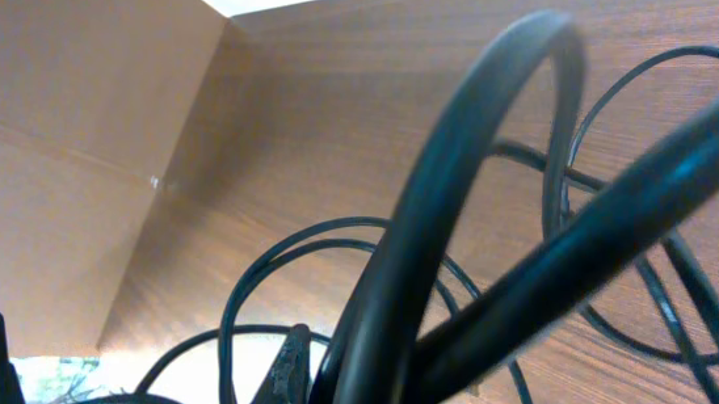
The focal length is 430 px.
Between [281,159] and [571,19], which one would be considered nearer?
[571,19]

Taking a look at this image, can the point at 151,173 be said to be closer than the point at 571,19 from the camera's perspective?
No

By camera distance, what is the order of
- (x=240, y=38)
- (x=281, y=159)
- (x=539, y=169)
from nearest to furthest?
1. (x=539, y=169)
2. (x=281, y=159)
3. (x=240, y=38)

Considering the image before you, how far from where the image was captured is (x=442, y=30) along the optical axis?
56.6 cm

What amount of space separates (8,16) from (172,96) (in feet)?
1.007

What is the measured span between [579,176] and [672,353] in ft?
0.524

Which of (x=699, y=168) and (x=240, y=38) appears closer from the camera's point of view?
(x=699, y=168)

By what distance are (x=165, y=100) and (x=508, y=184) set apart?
0.761 metres

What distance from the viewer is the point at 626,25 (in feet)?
1.394

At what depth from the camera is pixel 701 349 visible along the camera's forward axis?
12.83 inches

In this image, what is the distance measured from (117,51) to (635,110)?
86.9 centimetres

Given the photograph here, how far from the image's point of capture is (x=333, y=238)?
576 mm

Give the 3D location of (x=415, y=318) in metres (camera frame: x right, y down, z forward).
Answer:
(0.009, 0.019, 0.070)

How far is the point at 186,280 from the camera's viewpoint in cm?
76.4

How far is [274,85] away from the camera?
772mm

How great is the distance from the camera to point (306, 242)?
0.605 meters

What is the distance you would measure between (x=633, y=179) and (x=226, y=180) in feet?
2.523

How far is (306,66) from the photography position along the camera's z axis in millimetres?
729

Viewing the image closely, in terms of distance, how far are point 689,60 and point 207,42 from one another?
2.893 feet

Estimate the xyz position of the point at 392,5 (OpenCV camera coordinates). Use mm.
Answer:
(50, -294, 638)

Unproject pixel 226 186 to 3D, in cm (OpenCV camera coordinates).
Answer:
(-24.6, -2.8, 77.3)

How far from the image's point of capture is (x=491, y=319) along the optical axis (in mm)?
72

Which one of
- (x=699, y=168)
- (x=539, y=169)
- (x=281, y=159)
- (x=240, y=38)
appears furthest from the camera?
(x=240, y=38)
